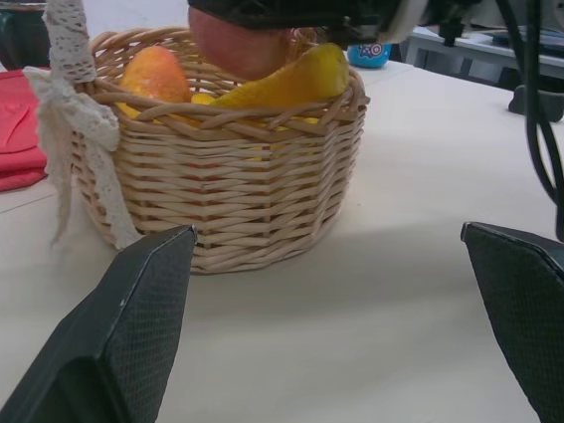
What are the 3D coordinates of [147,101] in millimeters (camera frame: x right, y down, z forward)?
(-60, -49, 175)

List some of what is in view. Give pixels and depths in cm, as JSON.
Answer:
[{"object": "banana", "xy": [283, 82], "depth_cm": 20.2}]

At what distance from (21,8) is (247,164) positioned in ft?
1.35

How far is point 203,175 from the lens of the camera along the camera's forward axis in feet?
0.62

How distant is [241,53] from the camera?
19.0 cm

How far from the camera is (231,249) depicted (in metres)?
0.22

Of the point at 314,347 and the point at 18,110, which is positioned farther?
the point at 18,110

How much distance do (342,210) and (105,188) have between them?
0.16 metres

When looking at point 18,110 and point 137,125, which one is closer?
point 137,125

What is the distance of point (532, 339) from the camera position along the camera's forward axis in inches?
2.90

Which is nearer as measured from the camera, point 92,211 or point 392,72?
point 92,211

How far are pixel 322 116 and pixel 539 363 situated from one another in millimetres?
142

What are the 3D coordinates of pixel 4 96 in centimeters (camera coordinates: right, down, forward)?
(-26.9, -11.2, 37.9)

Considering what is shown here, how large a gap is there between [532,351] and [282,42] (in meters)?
0.17

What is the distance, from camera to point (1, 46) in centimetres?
43.5

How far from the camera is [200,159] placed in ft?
0.60

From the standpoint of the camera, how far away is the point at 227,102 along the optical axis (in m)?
0.21

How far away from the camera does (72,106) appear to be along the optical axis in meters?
0.17
